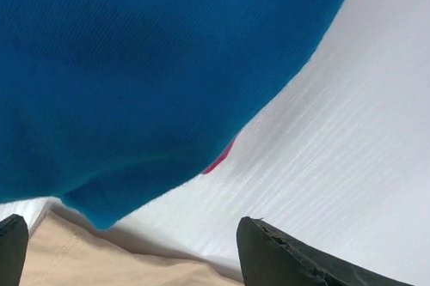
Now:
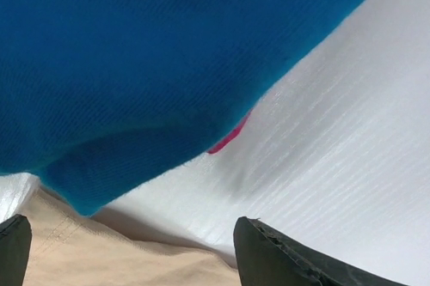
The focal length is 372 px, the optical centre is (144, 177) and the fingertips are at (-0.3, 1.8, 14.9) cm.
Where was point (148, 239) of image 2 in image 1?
[146, 253]
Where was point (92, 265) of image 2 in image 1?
[96, 278]
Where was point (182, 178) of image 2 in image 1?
[181, 196]
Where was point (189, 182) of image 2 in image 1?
[187, 199]
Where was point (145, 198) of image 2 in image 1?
[147, 216]
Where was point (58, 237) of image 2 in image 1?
[67, 253]
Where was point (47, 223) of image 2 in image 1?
[57, 241]
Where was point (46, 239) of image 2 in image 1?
[56, 255]
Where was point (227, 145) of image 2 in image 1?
[217, 167]
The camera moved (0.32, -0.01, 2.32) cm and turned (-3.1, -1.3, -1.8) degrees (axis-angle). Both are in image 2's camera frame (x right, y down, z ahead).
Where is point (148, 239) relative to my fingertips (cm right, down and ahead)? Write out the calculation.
In image 1: (146, 253)
Lens distortion: small
With the camera's turn undone = (146, 253) rotated by (3.1, 1.3, 1.8) degrees = (152, 232)
Shift in y = 232 - 239 = -7 px, too small to triangulate
Estimated depth ≈ 17.8 cm
Right of the camera = (x - centre x) · depth / focal length = (148 - 144) · 17.8 / 372 = 0.2 cm
Down from the camera = (y - centre y) · depth / focal length = (239 - 177) · 17.8 / 372 = 3.0 cm
From the fingertips = (right, down, depth) - fingertips = (0.2, 3.0, 17.8) - (-0.3, 1.8, 14.9) = (0.5, 1.2, 2.9) cm
Between the fingers? no
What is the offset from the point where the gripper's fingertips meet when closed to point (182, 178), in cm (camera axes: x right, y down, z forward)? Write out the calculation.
In image 1: (181, 196)
Lens distortion: small
With the camera's turn undone = (181, 196) rotated by (3.1, 1.3, 1.8) degrees = (189, 177)
Shift in x = 189 - 182 = 7 px, too small to triangulate
Estimated depth ≈ 15.0 cm
Right of the camera = (x - centre x) · depth / focal length = (182 - 144) · 15.0 / 372 = 1.5 cm
Down from the camera = (y - centre y) · depth / focal length = (178 - 177) · 15.0 / 372 = 0.0 cm
From the fingertips = (right, down, depth) - fingertips = (1.5, 0.0, 15.0) - (-0.3, 1.8, 14.9) = (1.8, -1.8, 0.1) cm
Between the fingers? maybe
